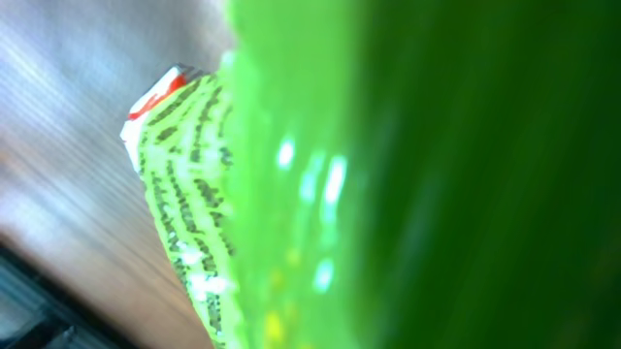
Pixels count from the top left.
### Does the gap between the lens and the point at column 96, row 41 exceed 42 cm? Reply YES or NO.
NO

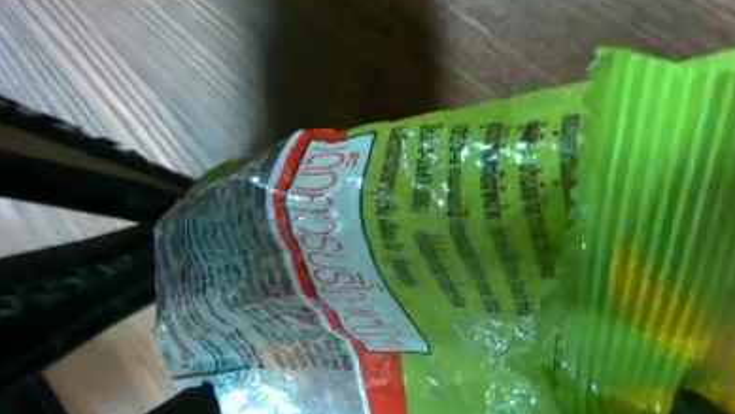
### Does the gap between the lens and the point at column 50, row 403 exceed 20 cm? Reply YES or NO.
YES

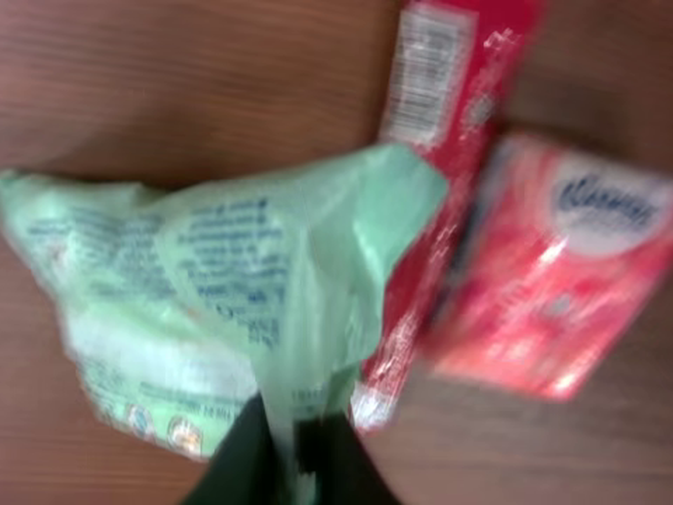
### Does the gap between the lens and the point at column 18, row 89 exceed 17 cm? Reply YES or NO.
NO

